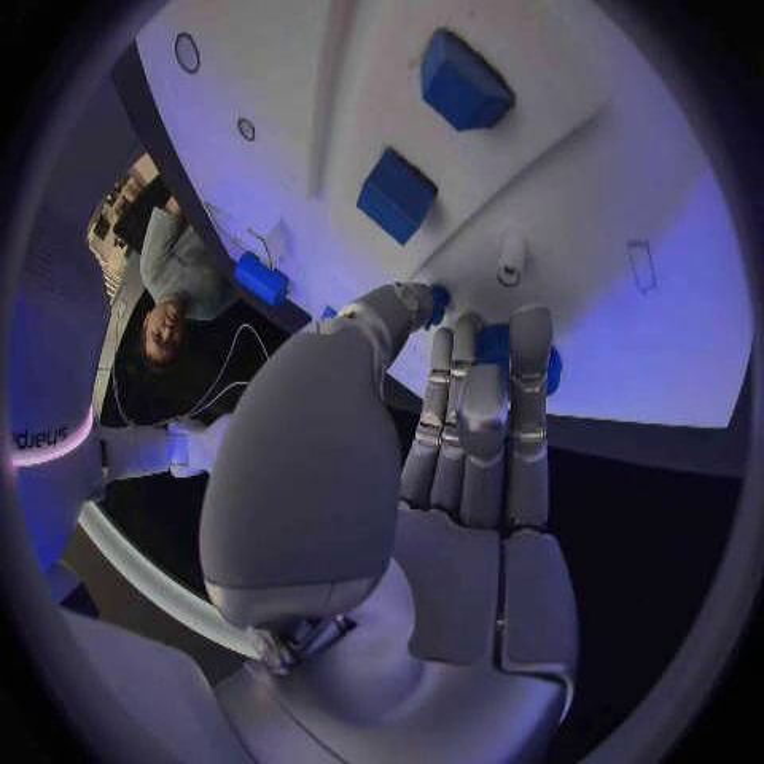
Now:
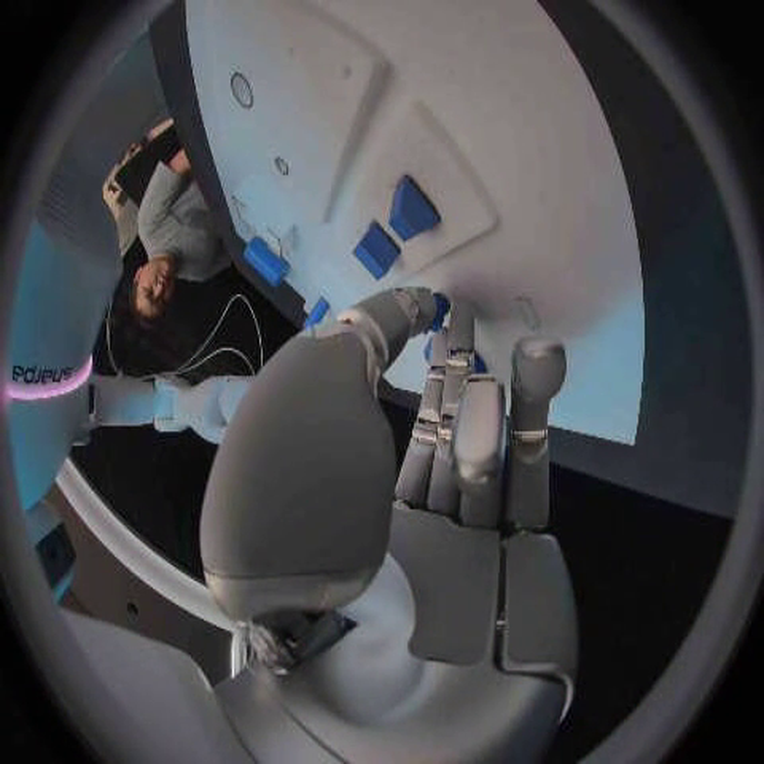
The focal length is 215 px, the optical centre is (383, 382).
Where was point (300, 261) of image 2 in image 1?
[298, 270]
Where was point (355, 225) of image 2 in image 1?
[357, 178]
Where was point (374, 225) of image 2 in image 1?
[390, 153]
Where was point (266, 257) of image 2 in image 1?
[259, 272]
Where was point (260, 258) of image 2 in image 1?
[253, 276]
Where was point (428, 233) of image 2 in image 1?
[485, 143]
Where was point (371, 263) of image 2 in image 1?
[393, 217]
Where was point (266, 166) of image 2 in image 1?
[229, 139]
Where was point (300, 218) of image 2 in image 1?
[285, 206]
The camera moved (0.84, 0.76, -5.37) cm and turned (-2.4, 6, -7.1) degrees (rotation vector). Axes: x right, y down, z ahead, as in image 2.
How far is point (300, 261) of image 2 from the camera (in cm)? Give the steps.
In image 1: (298, 270)
Lens distortion: too large to triangulate
Depth by eye ≈ 23.2 cm
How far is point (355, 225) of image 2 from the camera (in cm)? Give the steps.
In image 1: (357, 178)
Lens distortion: too large to triangulate
Depth by eye ≈ 12.7 cm
